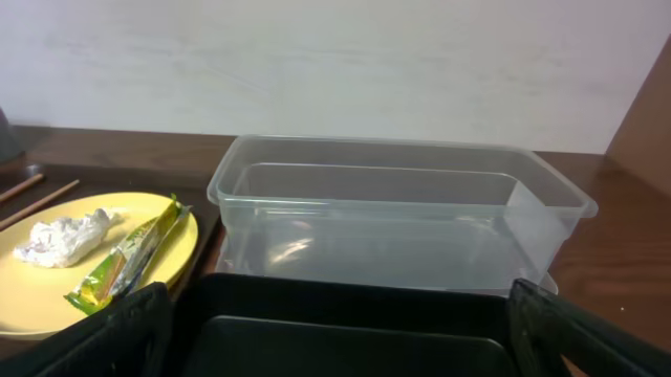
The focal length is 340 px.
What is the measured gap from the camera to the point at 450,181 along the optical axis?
387mm

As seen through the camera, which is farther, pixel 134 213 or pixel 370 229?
pixel 134 213

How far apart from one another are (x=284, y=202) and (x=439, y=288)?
0.169 metres

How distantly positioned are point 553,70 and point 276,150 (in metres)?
0.481

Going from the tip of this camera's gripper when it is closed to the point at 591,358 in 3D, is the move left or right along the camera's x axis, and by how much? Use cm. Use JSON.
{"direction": "right", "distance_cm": 4.8}

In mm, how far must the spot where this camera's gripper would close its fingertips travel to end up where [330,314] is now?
191

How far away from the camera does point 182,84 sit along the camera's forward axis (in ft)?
1.818

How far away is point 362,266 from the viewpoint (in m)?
0.304

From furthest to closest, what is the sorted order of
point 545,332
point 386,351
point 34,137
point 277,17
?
1. point 34,137
2. point 277,17
3. point 386,351
4. point 545,332

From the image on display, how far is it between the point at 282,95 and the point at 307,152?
0.237m

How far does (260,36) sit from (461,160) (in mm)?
353

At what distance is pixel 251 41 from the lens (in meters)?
0.521

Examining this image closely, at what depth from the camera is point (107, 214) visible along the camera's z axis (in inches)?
13.69

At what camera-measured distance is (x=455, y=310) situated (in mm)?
262

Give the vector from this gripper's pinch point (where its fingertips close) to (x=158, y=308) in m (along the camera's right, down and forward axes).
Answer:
(-0.047, -0.002, -0.003)

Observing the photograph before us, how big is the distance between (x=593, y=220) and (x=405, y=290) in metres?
0.343

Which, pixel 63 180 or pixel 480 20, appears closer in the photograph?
pixel 63 180

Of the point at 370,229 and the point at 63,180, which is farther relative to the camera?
the point at 63,180

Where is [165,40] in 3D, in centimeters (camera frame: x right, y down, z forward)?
(-25.8, -22.6, 52.0)

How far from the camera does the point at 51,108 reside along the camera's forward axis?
0.572m

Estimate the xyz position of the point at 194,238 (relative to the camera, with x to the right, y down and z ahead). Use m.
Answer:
(-0.137, 0.051, 0.338)

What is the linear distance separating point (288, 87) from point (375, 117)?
0.509 feet

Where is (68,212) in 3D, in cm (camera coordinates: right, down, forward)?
(-28.2, 2.7, 36.0)

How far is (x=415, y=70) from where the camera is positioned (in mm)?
545

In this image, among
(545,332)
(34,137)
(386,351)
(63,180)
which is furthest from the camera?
(34,137)

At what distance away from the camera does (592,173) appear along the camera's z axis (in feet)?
1.860

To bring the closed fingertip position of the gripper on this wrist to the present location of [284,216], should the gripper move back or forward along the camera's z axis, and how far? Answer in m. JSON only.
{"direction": "forward", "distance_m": 0.173}
